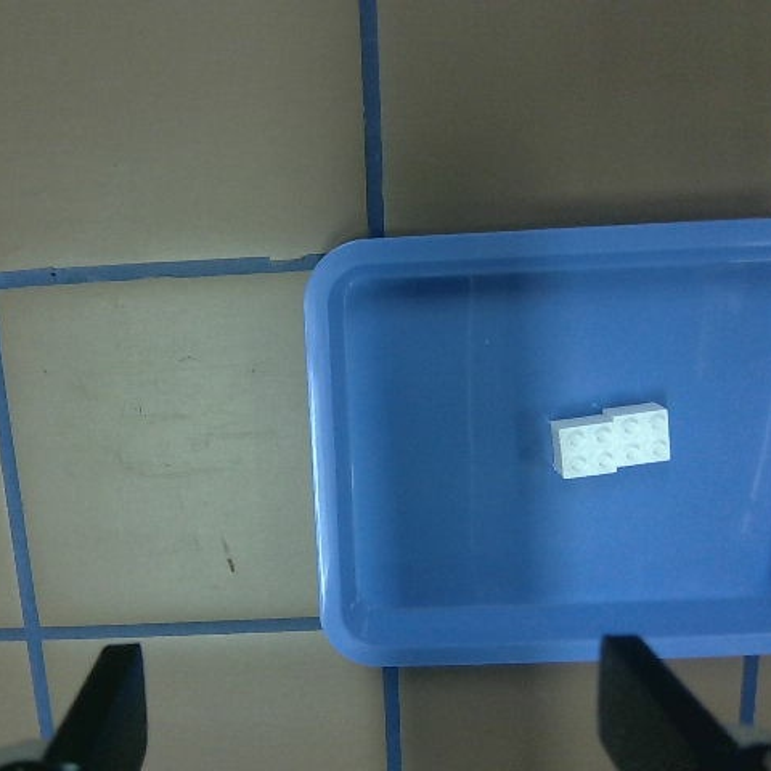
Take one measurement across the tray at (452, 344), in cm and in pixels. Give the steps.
Real size ≈ 26.3 cm
Edges: (559, 230), (575, 659)
Apparent size = √((575 − 559)² + (659 − 230)²) = 429 px
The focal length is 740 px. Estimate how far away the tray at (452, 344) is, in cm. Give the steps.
Depth = focal length × real size ÷ apparent size = 740 × 26.3 ÷ 429 = 45.4 cm
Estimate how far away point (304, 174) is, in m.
0.44
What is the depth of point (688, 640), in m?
0.46
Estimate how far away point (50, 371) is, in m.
0.47
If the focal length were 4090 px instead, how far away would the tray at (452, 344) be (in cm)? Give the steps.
Depth = focal length × real size ÷ apparent size = 4090 × 26.3 ÷ 429 = 250.7 cm
